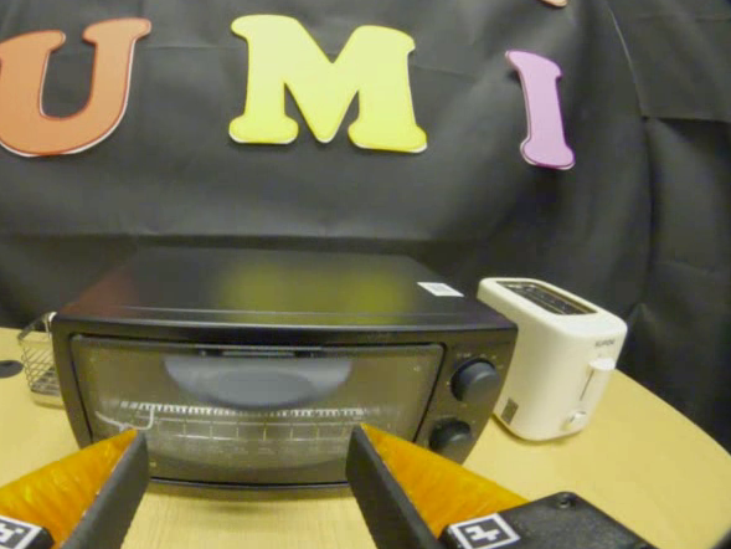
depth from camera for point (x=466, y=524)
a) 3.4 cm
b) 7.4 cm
b)
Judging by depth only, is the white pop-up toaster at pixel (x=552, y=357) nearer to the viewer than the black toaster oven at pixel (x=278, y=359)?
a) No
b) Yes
a)
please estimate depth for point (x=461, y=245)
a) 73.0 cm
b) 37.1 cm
a)
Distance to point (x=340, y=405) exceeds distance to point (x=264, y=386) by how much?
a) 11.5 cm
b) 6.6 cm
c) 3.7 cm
c)
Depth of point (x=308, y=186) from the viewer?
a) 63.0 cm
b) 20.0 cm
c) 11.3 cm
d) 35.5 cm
a)
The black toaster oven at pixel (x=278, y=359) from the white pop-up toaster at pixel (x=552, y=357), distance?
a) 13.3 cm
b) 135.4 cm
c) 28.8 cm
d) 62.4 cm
c)
